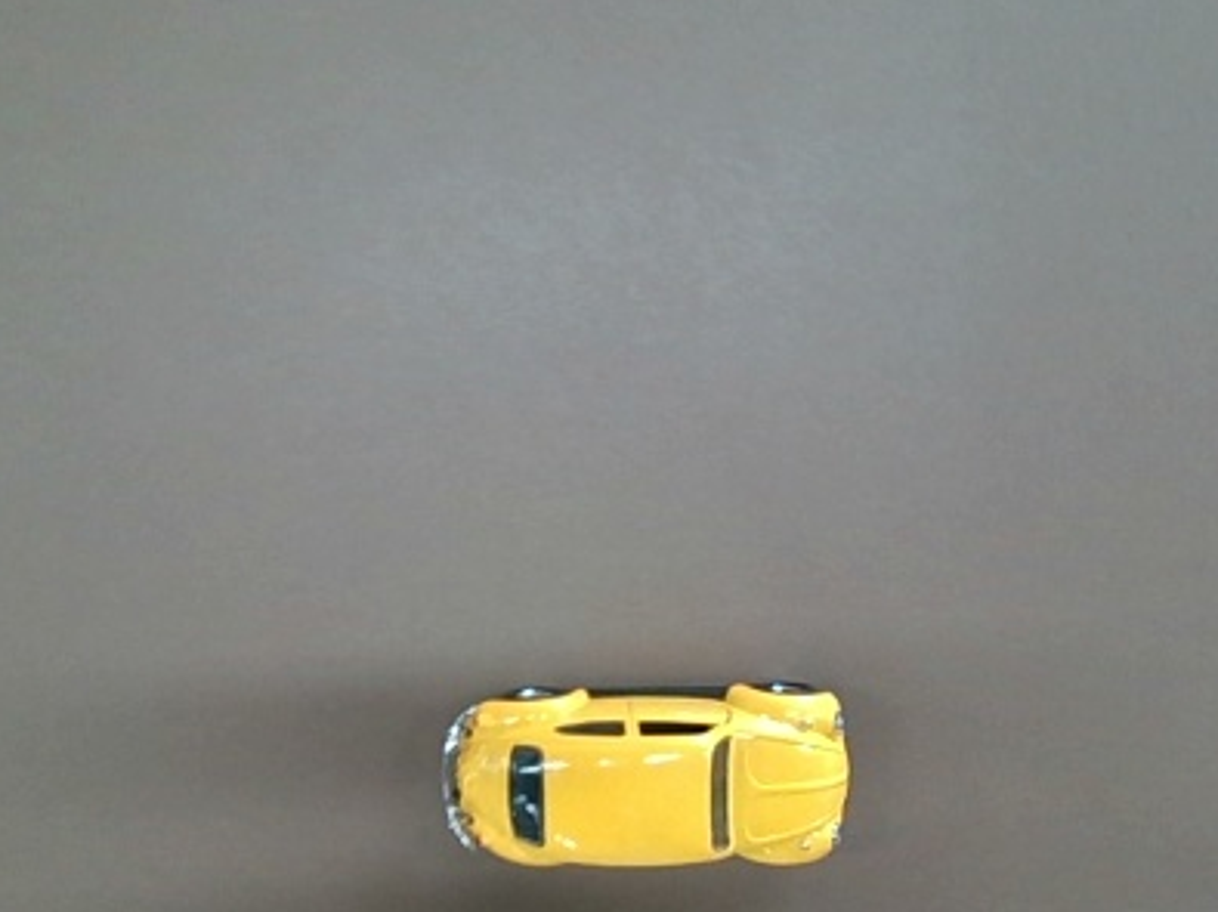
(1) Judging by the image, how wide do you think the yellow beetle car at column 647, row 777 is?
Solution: 47 millimeters
